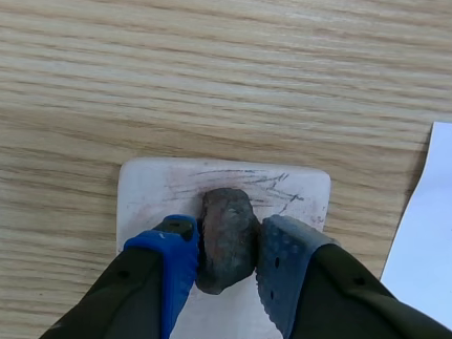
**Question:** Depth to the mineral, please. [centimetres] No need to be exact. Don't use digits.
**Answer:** thirteen centimetres

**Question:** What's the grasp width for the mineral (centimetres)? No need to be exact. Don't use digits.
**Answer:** two centimetres

